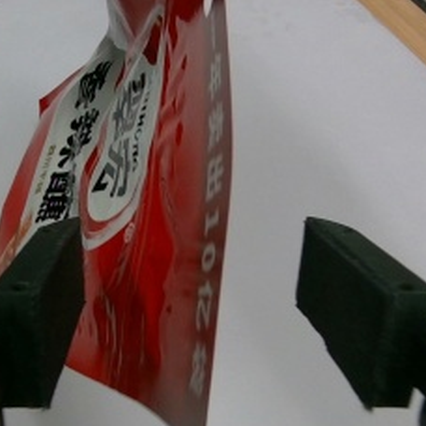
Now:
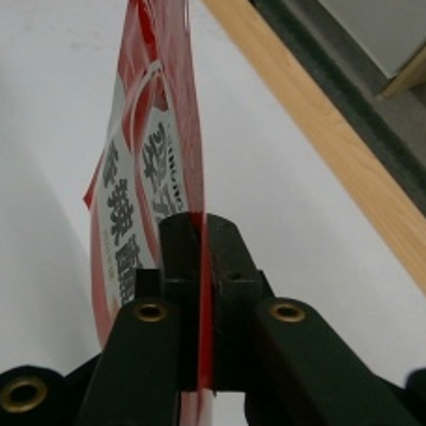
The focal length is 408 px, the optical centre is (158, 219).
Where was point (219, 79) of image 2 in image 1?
[372, 66]
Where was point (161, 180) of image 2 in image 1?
moved
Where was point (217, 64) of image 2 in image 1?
[367, 49]
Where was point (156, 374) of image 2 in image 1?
on the gripper
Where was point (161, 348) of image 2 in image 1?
on the gripper
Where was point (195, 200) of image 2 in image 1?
on the gripper
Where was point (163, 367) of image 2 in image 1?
on the gripper
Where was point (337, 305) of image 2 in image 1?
out of view
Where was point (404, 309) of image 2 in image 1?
out of view
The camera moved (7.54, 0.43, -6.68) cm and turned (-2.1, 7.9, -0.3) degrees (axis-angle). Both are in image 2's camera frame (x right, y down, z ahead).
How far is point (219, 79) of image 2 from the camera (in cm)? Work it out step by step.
In image 1: (372, 66)
Lens distortion: small
With the camera's turn undone = (372, 66) rotated by (2.1, -7.9, 0.3) degrees = (308, 59)
Shift in x = 308 - 219 = 89 px
Pixels from centre = 308 - 158 = 150 px
Depth = (focal length * move right - pixels from centre * move ahead) / shift = (408 * 7.54 - 150 * (-6.68)) / 89 = (3076.32 - (-1002)) / 89 = 4078.32 / 89 = 45.8 cm
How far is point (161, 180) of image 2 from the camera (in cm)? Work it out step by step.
In image 1: it moved, so can't triangulate
Depth by eye ≈ 13.3 cm
